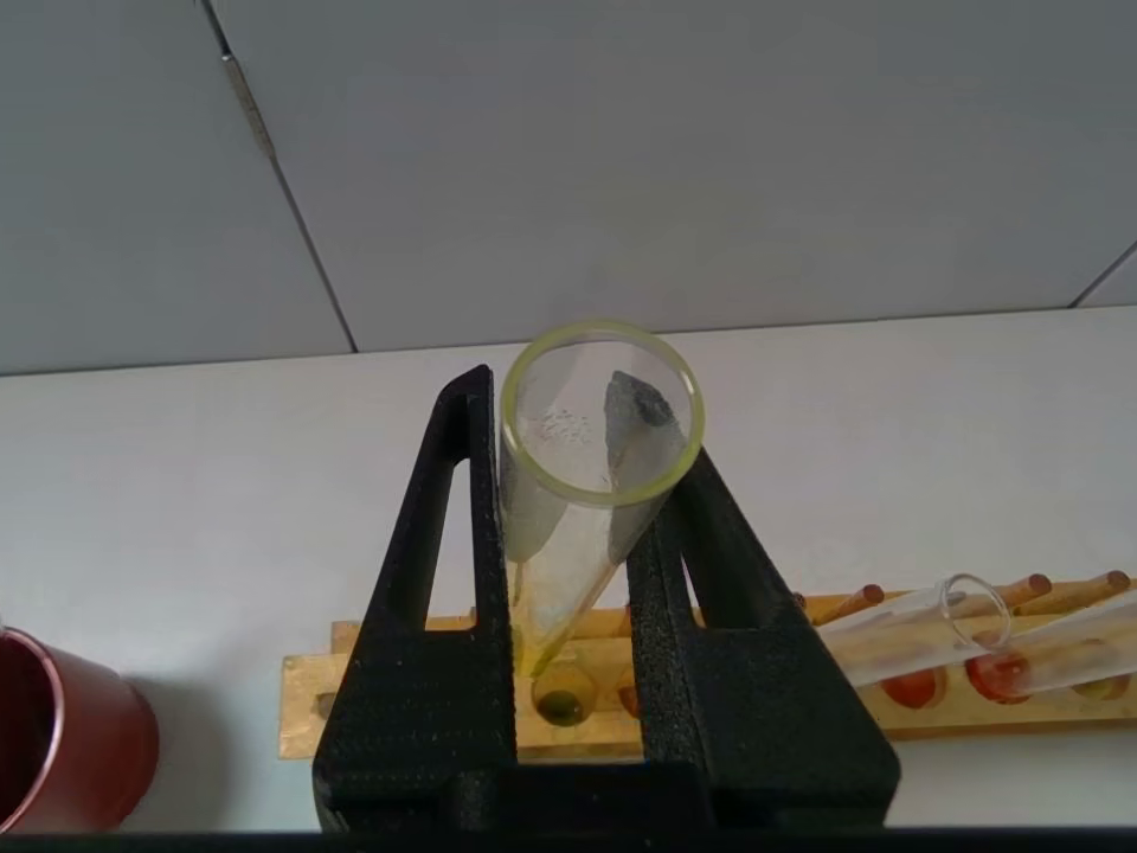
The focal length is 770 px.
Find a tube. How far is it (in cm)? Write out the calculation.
Position in the image: (938, 626)
Endpoints: (904, 594), (930, 667)
Size in pixels = √((930 - 904)² + (667 - 594)²) = 77 px
True size ≈ 2.7 cm
Depth = focal length · true size / size in pixels = 770 · 2.7 / 77 = 27.0 cm
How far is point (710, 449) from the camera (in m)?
0.403
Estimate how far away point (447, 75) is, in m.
0.283
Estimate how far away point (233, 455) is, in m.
0.424
